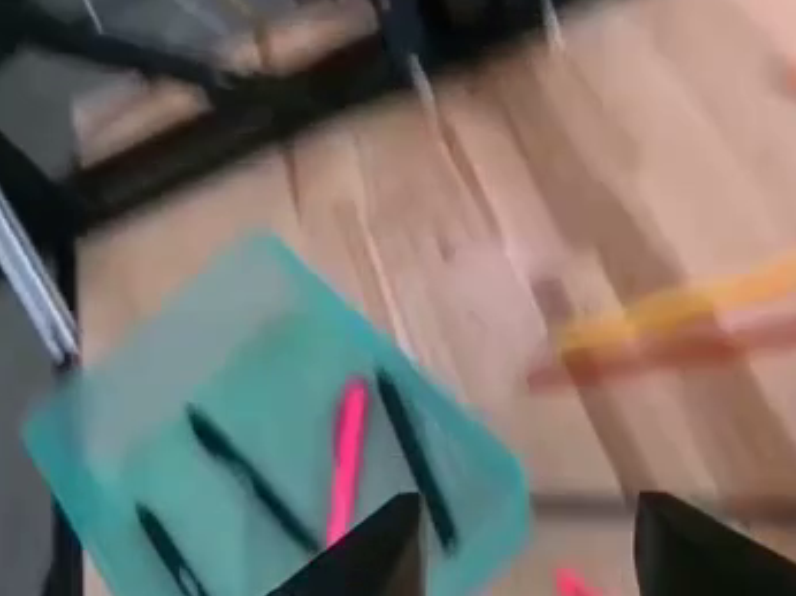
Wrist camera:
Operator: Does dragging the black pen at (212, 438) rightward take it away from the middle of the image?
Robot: no
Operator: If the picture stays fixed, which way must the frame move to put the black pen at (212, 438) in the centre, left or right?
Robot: left
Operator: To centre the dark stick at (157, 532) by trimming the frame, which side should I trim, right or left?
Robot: right
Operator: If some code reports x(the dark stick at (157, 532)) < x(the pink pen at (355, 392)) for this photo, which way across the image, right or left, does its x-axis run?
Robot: right
